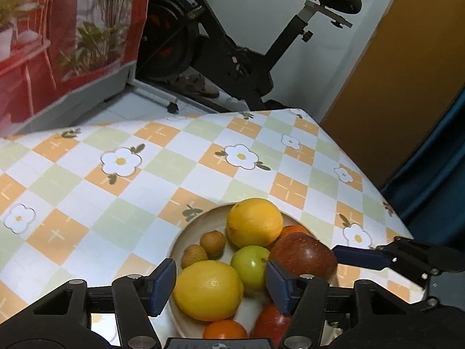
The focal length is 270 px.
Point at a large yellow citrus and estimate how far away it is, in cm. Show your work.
Position in the image: (255, 222)
Opposite edges: (226, 223), (283, 221)
Size in pixels = √((283 - 226)² + (223 - 221)²) = 57 px
True size ≈ 6.1 cm
Distance = focal length · true size / size in pixels = 270 · 6.1 / 57 = 28.9 cm
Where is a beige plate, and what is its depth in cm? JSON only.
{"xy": [214, 219], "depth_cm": 29.7}
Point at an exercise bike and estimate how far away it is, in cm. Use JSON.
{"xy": [172, 44], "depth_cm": 107.1}
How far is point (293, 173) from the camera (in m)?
0.413
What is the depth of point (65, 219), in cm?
26.3
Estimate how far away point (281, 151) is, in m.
0.440
